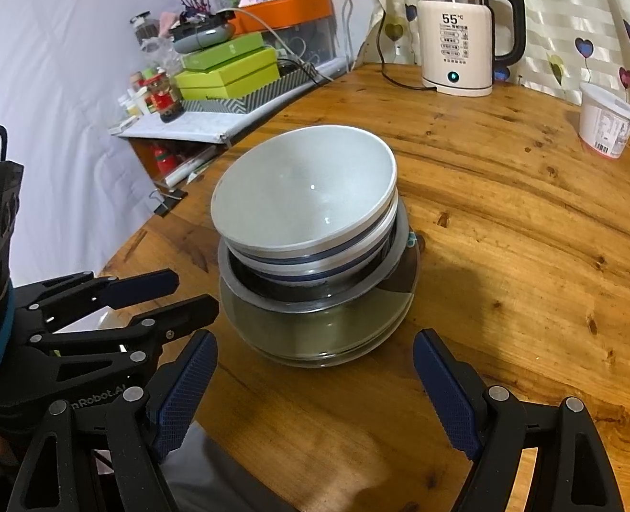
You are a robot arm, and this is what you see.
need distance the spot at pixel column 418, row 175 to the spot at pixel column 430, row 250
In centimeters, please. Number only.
10.4

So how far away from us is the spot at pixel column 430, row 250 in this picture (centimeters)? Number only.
23.2

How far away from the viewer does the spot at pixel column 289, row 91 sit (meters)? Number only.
0.572

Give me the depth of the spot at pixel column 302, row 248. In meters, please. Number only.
0.131

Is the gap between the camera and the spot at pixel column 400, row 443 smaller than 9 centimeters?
No.

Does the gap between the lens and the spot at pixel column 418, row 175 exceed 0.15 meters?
Yes.

